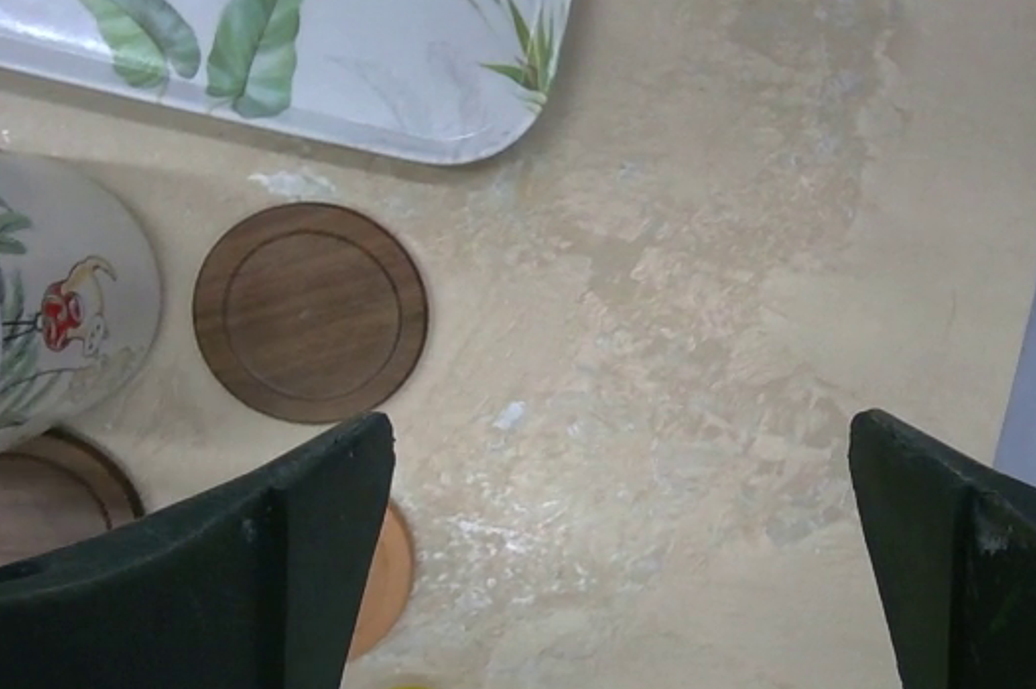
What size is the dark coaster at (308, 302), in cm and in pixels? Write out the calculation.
Real size ≈ 9.0 cm
Edge pixels: (194, 313), (426, 313)
Apparent size = 426 - 194 = 232 px
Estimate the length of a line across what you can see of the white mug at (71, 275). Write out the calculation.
Real size ≈ 8.5 cm
Edge pixels: (71, 170), (71, 416)
Apparent size = 416 - 170 = 246 px
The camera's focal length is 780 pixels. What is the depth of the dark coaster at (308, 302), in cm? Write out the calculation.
Distance from the camera = focal length · real size / apparent size = 780 · 9.0 / 232 = 30.3 cm
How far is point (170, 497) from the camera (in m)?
0.315
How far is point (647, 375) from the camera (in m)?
0.351
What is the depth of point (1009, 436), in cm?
41.7
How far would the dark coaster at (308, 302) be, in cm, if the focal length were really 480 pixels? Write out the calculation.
Distance from the camera = focal length · real size / apparent size = 480 · 9.0 / 232 = 18.6 cm
